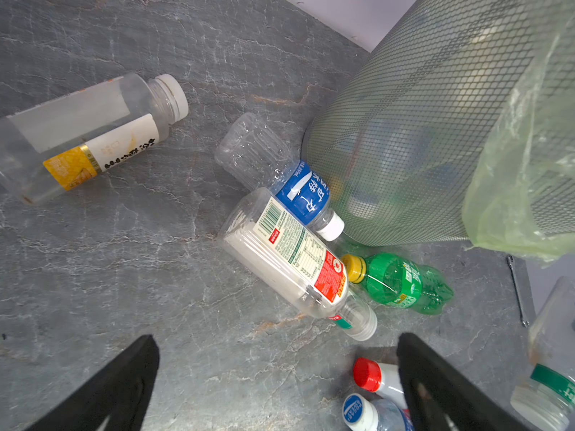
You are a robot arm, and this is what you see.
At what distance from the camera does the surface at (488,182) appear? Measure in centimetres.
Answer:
It's about 16.4 centimetres away.
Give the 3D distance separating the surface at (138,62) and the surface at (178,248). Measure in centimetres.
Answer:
I'd say 19.7 centimetres.
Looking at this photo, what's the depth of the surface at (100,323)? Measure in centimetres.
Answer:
Close to 19.5 centimetres.
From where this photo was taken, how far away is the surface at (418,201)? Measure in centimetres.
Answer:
The depth is 22.5 centimetres.
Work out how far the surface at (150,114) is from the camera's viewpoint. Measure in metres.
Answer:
Maybe 0.201 metres.
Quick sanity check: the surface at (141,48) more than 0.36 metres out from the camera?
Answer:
No.
